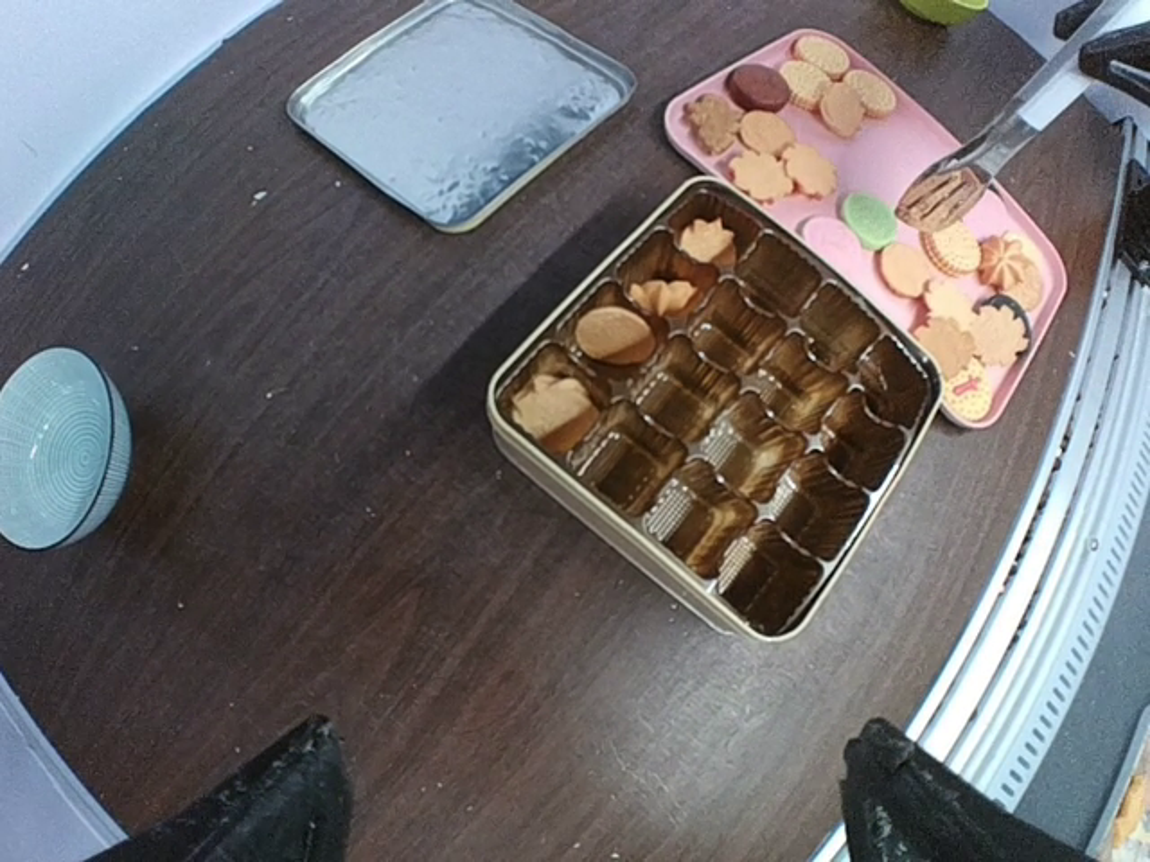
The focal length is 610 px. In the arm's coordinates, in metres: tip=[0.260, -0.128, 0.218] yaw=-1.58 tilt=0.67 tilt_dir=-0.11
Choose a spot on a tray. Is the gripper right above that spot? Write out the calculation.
Tray: at (741, 458)
Spot straight below the gripper: (561, 651)
Error right in the image ~ 0.095 m
Error up in the image ~ 0.102 m
Image right, in the arm's axes = (cos(yaw), sin(yaw)) = (cos(-1.58), sin(-1.58)) = (-0.009, -1.000)
Image up, in the arm's axes = (-sin(yaw), cos(yaw)) = (1.000, -0.009)
Move = error right * image right + error up * image up = 0.095 * (-0.009, -1.000) + 0.102 * (1.000, -0.009) = (0.101, -0.096) m
New position = tip + move = (0.260, -0.128) + (0.101, -0.096) = (0.361, -0.224) m
Length of the move = sqrt(0.101**2 + (-0.096)**2) = 0.139 m
Lined up (within 0.02 m)? 0.139 >= 0.02, so no
